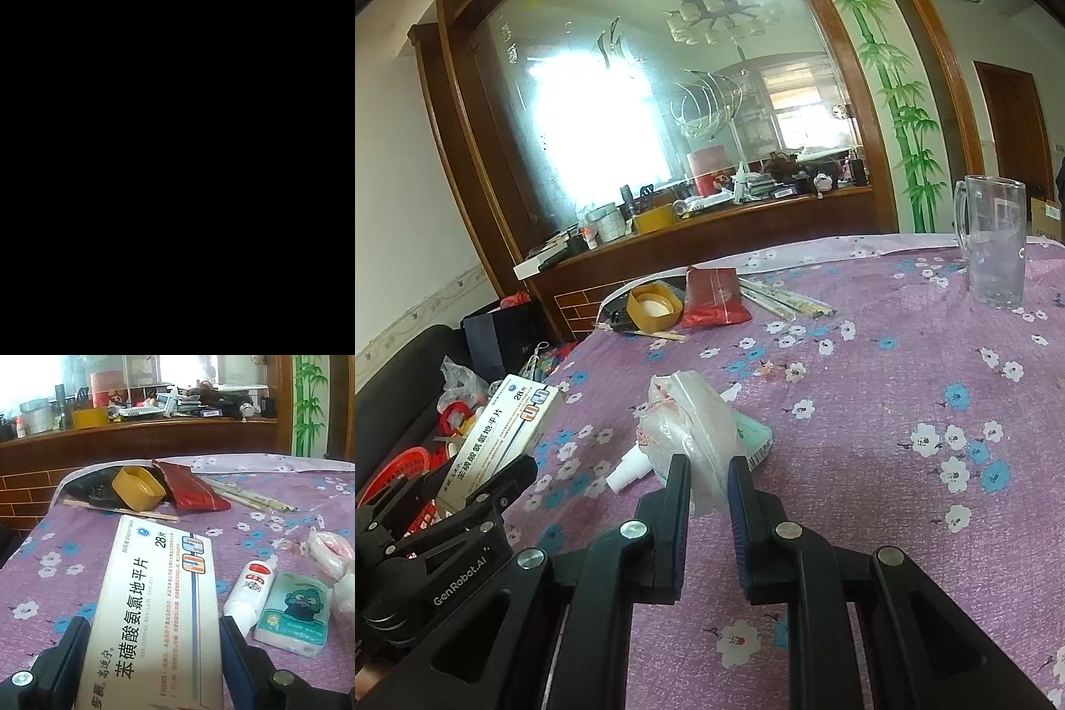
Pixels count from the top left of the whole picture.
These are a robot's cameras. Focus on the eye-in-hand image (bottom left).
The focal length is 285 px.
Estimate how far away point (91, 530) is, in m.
0.37
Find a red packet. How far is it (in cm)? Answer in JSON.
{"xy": [193, 490], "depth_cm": 40.7}
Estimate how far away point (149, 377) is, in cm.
81.5
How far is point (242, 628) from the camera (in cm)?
19.7
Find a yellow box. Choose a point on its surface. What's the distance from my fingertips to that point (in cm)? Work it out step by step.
Where the fingertips would meet: at (152, 623), depth ≈ 13.1 cm
Yellow box: at (139, 488), depth ≈ 38.6 cm
Ahead = object depth − fingertip depth = 38.6 − 13.1 = 25.5 cm
Right of the fingertips ≈ -1.8 cm
Down from the fingertips ≈ -11.8 cm
Total distance = √(ahead² + right² + down²) = √(25.5² + (-1.8)² + (-11.8)²) = 28.2 cm
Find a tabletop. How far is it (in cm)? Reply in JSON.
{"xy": [9, 656], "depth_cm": 19.9}
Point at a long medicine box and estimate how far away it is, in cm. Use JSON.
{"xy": [155, 610], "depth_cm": 11.2}
